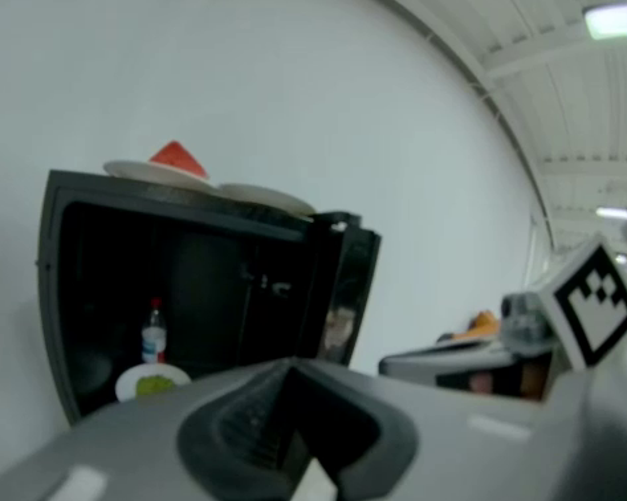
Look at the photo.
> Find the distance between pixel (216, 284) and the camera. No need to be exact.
roughly 19 in
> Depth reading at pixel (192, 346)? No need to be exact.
roughly 18 in
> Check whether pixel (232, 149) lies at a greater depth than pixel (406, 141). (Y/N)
N
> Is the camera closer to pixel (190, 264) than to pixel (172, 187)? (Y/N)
N
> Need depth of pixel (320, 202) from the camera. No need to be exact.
roughly 28 in
